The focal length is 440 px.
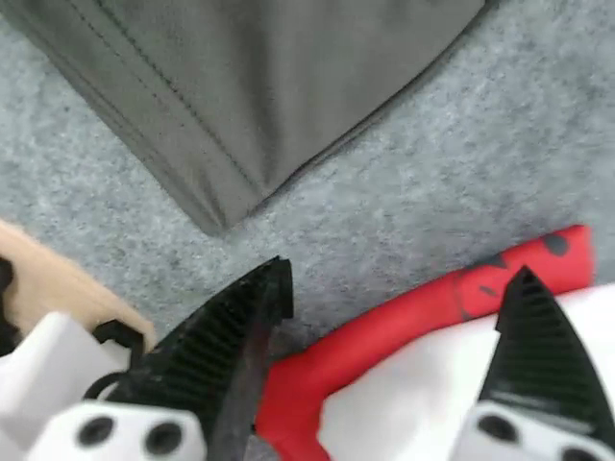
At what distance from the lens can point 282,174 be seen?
0.503ft

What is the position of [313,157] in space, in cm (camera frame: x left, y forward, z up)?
(-0.4, 15.2, 2.3)

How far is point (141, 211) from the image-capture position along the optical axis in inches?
5.96

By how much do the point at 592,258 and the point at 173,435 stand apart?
0.553 ft

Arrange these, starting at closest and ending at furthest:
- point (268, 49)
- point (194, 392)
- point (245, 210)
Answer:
point (194, 392) → point (268, 49) → point (245, 210)

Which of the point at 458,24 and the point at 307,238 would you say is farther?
the point at 307,238

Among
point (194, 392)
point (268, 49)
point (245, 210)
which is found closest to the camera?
point (194, 392)

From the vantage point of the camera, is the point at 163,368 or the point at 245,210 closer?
the point at 163,368

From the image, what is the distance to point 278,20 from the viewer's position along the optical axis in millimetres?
133

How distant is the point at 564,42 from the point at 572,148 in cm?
3.9

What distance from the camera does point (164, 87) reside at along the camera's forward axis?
0.14m

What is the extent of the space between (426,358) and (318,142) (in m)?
0.09

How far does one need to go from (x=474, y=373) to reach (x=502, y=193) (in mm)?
68

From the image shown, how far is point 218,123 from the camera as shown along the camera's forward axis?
0.14m

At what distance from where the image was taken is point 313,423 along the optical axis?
16.4cm

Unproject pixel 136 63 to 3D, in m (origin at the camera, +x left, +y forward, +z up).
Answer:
(0.050, 0.133, 0.049)

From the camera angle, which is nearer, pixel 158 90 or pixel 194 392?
pixel 194 392

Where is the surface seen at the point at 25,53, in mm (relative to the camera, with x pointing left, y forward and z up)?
(81, 127, 50)

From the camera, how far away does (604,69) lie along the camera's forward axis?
154 mm

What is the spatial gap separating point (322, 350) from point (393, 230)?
5.5 cm

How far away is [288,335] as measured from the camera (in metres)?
0.18

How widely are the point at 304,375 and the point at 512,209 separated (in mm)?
104

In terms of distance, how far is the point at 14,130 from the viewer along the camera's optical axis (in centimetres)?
13.5
